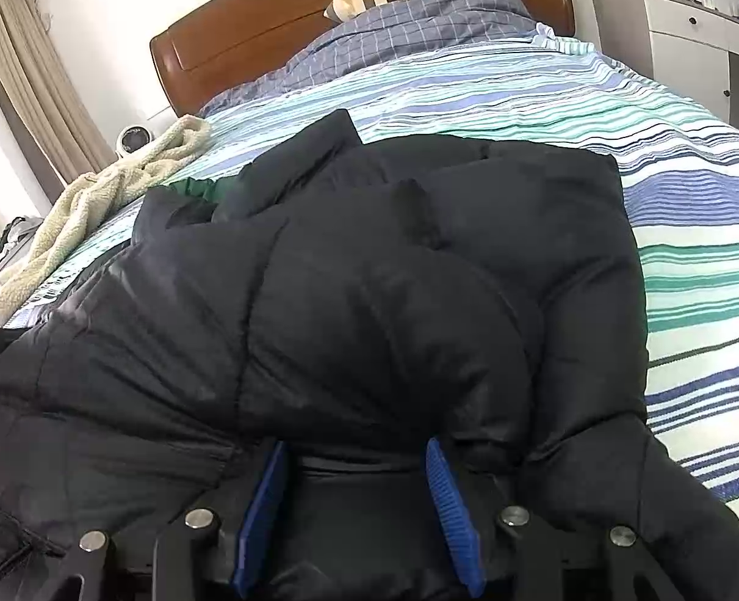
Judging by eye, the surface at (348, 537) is 3.1 in from the camera.
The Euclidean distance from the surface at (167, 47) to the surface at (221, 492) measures 78.4 in.
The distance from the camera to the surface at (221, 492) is 2.9 in.
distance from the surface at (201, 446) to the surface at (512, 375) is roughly 3.8 in
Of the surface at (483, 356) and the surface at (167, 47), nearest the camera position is the surface at (483, 356).
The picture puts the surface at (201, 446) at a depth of 4.1 in.
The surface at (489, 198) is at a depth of 5.5 in.
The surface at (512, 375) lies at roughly 4.0 in from the camera.
